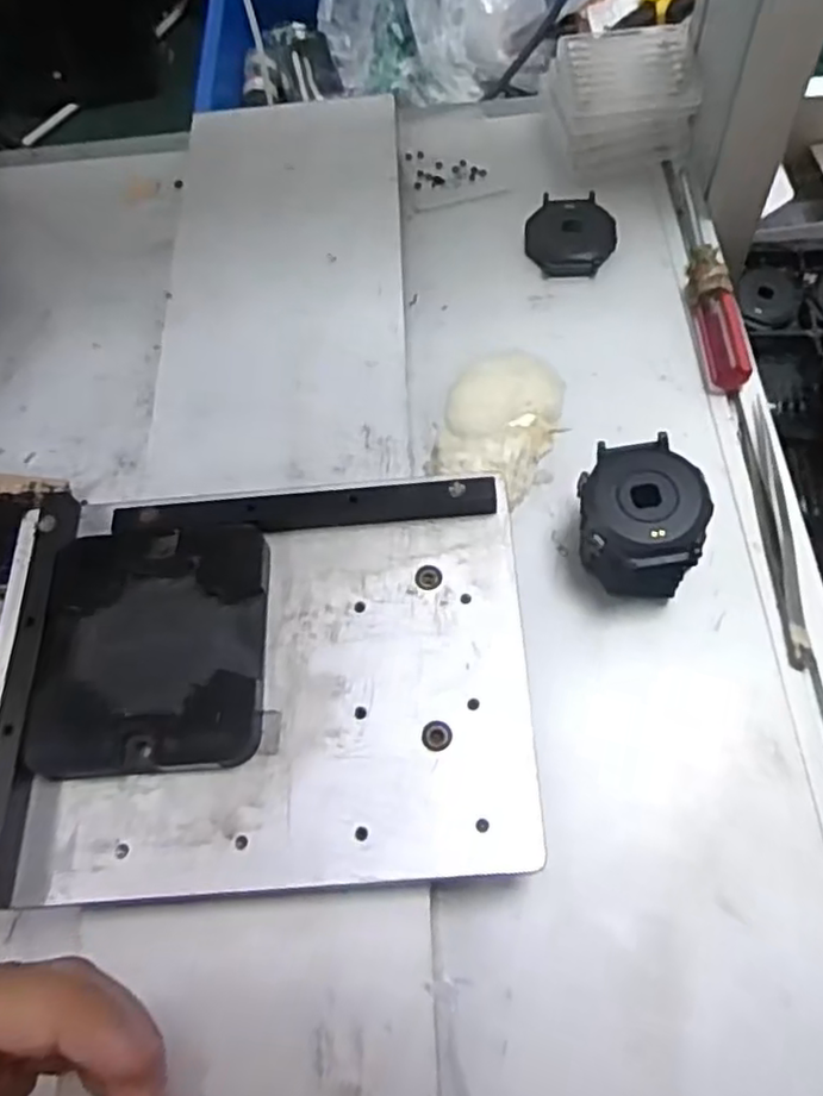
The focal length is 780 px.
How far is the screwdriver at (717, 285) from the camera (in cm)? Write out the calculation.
Opposite edges: (680, 169), (734, 396)
Physical span across the line of sight ≈ 11.9 cm
Span in pixels = √((734 - 680)² + (396 - 169)²) = 233 px
Distance = focal length · physical span / span in pixels = 780 · 11.9 / 233 = 39.8 cm
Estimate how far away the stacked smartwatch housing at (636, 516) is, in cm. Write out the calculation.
Opposite edges: (659, 432), (659, 599)
Physical span across the line of sight ≈ 6.8 cm
Span in pixels = 599 - 432 = 167 px
Distance = focal length · physical span / span in pixels = 780 · 6.8 / 167 = 31.8 cm
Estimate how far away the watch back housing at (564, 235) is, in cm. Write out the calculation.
Opposite edges: (523, 234), (617, 234)
Physical span across the line of sight ≈ 5.1 cm
Span in pixels = 617 - 523 = 94 px
Distance = focal length · physical span / span in pixels = 780 · 5.1 / 94 = 42.3 cm
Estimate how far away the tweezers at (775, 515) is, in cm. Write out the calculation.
Opposite edges: (743, 392), (804, 671)
Physical span across the line of sight ≈ 12.5 cm
Span in pixels = √((804 - 743)² + (671 - 392)²) = 286 px
Distance = focal length · physical span / span in pixels = 780 · 12.5 / 286 = 34.1 cm
